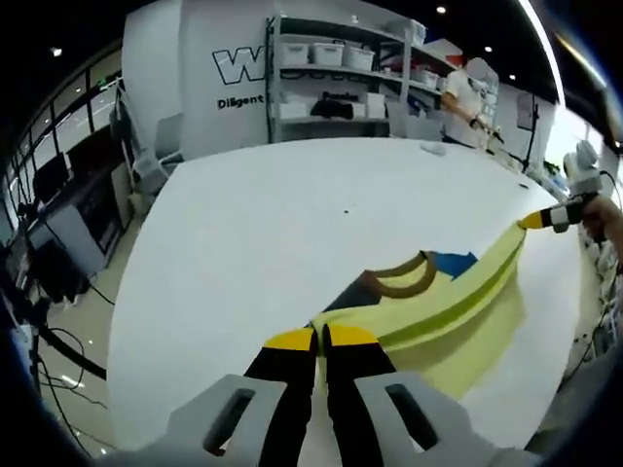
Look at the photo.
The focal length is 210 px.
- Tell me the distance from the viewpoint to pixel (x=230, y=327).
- 27.0 cm.
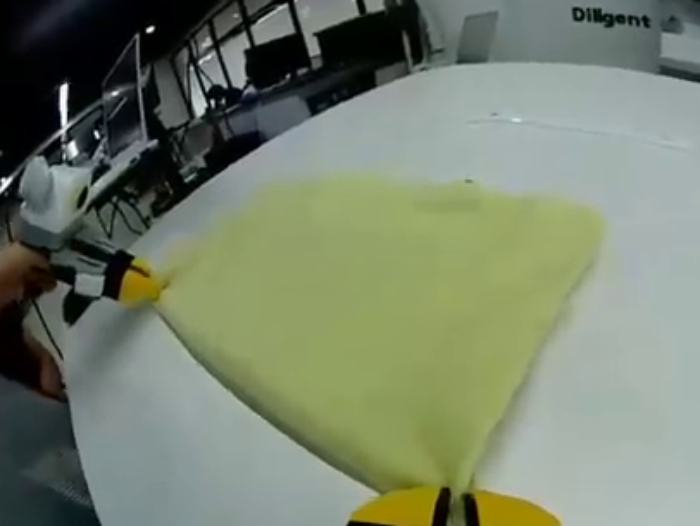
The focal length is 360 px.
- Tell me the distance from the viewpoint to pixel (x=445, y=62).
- 218.7 cm.
